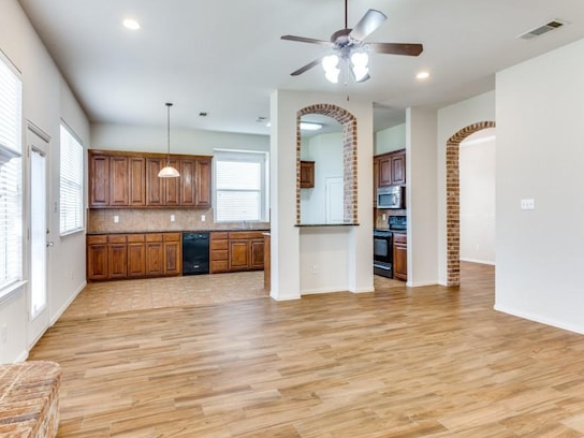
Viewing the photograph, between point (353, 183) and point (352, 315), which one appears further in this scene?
point (353, 183)

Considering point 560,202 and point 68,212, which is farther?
point 68,212

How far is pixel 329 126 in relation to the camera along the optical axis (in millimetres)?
7306

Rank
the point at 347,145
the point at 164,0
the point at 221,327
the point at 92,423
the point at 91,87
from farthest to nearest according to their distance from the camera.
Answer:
1. the point at 347,145
2. the point at 91,87
3. the point at 221,327
4. the point at 164,0
5. the point at 92,423

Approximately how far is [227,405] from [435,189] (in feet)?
16.6

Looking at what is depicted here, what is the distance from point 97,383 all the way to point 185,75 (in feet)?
11.5

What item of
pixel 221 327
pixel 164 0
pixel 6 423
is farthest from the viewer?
pixel 221 327

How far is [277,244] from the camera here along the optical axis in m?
5.05

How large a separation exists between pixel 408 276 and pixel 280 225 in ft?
8.14

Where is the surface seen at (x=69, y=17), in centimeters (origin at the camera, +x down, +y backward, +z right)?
(-174, -297, -192)

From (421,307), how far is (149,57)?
4394 mm

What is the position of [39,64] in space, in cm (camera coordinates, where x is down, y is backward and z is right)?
(-149, -332, -245)

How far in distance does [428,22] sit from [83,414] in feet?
13.2

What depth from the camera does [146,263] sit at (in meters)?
6.56

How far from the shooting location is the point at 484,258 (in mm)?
8705

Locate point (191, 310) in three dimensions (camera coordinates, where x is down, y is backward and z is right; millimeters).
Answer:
(1145, -4455, -1260)

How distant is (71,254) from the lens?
4.96 m

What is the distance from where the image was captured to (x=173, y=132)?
728cm

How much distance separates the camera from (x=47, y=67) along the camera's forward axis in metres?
3.60

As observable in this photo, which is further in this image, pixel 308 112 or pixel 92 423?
pixel 308 112

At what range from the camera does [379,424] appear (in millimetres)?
2159

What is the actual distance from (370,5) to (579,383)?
3247 mm

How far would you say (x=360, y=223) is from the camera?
217 inches
